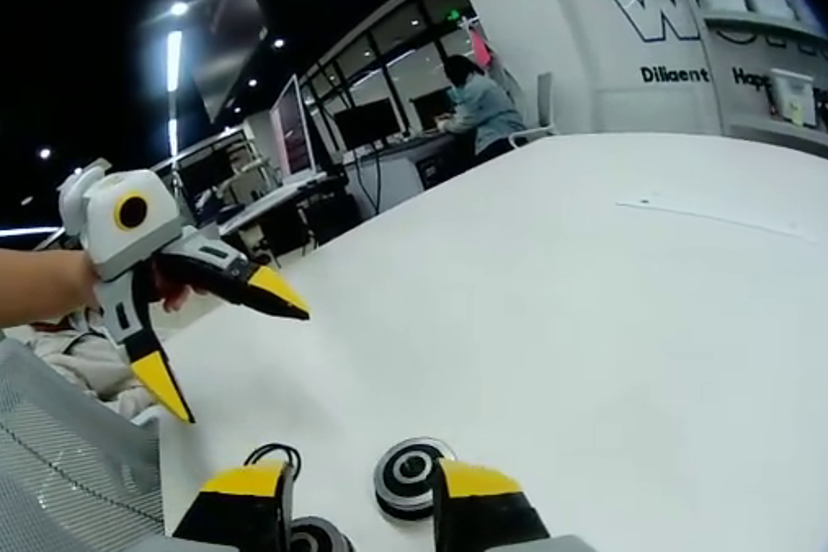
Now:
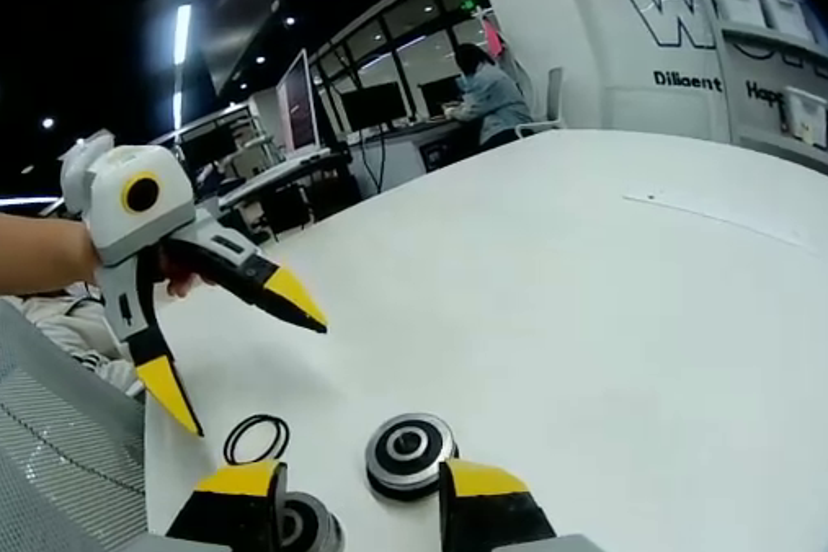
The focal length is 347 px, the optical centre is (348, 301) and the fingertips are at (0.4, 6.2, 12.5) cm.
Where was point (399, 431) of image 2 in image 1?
[404, 456]
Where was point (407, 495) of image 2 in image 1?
[415, 515]
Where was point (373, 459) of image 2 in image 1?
[381, 484]
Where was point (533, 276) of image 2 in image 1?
[530, 291]
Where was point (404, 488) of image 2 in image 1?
[412, 508]
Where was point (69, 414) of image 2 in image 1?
[80, 444]
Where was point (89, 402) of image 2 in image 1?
[99, 433]
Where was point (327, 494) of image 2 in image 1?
[339, 517]
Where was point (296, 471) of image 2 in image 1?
[308, 496]
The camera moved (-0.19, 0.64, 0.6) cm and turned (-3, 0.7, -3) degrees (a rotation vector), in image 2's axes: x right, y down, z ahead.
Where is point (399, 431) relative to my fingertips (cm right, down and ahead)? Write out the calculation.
Match in image 1: (404, 456)
Lens distortion: small
Corrected for the turn = (404, 456) rotated by (3, -0.7, 3) degrees = (391, 437)
Parallax in x = 391 - 399 = -8 px, too small to triangulate
Depth ≈ 15.4 cm
Right of the camera ≈ 2.4 cm
Down from the camera ≈ 6.1 cm
From the fingertips = (right, down, depth) - fingertips = (2.4, 6.1, 15.4) - (0.4, 6.2, 12.5) = (2.0, -0.1, 2.9) cm
If I closed now, would that point be between the fingertips? no
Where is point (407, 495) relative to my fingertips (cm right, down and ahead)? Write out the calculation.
Match in image 1: (415, 515)
Lens distortion: too large to triangulate
Depth ≈ 13.4 cm
Right of the camera ≈ 2.6 cm
Down from the camera ≈ 8.5 cm
From the fingertips = (right, down, depth) - fingertips = (2.6, 8.5, 13.4) - (0.4, 6.2, 12.5) = (2.2, 2.3, 0.9) cm
If I closed now, would that point be between the fingertips? no
